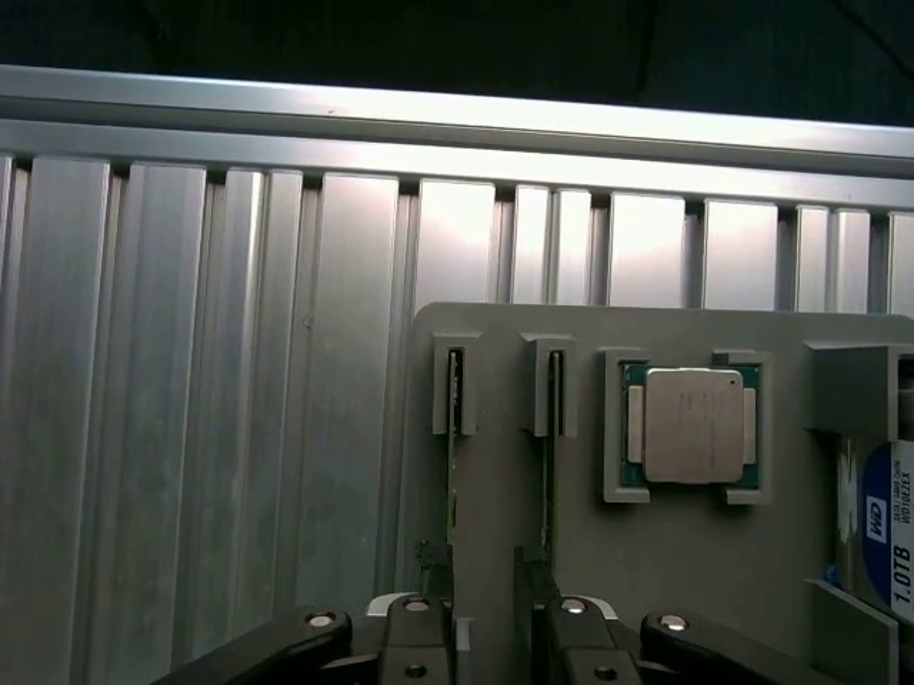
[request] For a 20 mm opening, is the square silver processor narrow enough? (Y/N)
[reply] N.
